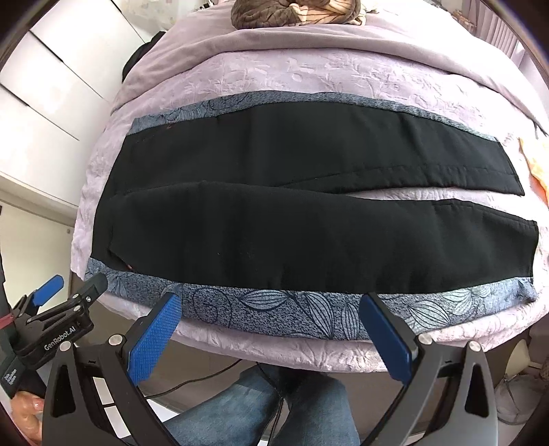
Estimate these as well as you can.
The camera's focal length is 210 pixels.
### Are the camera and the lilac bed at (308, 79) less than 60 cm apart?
Yes

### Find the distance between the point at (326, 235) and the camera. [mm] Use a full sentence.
Along the camera's viewing axis, the point at (326, 235) is 191 mm out.

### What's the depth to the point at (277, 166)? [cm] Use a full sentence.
The estimated depth of the point at (277, 166) from the camera is 25.0 cm.

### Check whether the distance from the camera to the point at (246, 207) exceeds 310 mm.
No

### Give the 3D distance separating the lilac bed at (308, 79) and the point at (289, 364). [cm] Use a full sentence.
Measured in 3D, the distance from the lilac bed at (308, 79) to the point at (289, 364) is 38.9 cm.

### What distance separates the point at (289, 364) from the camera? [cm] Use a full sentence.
The estimated depth of the point at (289, 364) from the camera is 18.4 cm.

